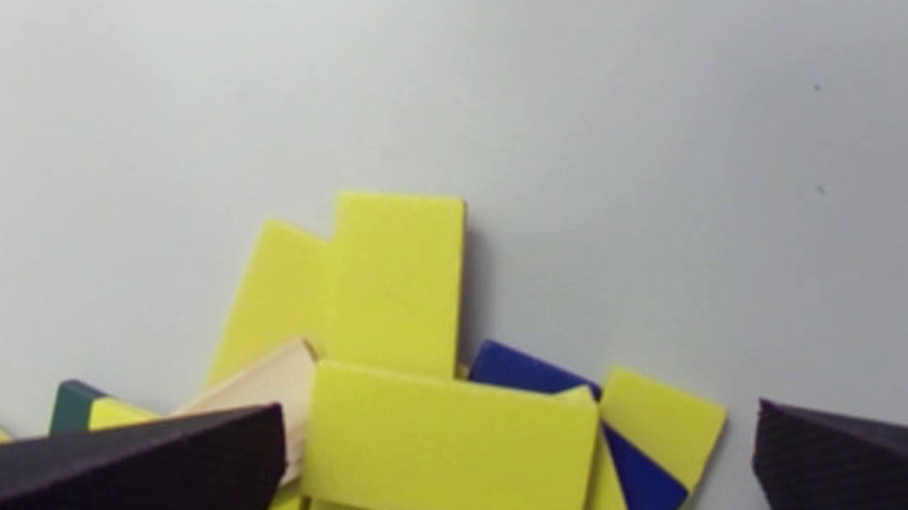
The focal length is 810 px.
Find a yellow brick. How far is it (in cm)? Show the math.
Pixel: (457, 454)
Opposite edges: (310, 429), (590, 470)
Size in pixels = √((590 − 310)² + (470 − 429)²) = 283 px
Real size ≈ 4.2 cm
Distance from the camera = focal length × real size / size in pixels = 810 × 4.2 / 283 = 12.0 cm
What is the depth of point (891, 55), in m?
0.14
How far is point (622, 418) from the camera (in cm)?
12.9
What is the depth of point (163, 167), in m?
0.14
